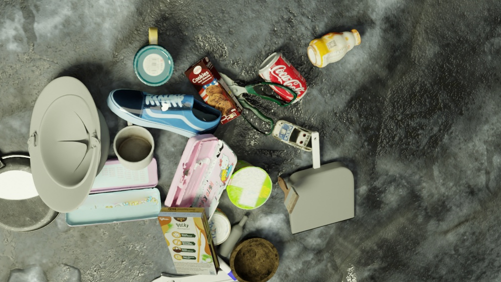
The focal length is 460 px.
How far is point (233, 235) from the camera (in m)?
1.101
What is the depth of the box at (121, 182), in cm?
103.4
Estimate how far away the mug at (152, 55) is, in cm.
93.1
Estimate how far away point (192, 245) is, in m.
1.040
